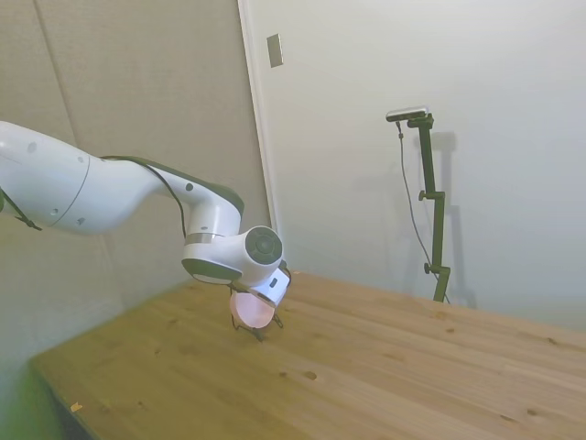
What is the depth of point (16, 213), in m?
0.430
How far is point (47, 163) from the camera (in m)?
0.422
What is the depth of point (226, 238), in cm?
62.4
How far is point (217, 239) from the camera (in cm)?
62.5
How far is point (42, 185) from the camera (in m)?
0.420
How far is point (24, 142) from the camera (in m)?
0.411
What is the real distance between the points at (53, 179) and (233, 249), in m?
0.280
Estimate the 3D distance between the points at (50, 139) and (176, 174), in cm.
19.2
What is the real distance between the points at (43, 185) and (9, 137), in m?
0.061
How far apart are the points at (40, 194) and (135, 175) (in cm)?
12.7
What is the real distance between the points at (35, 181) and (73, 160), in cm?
5.0
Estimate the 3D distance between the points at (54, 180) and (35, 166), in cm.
2.4
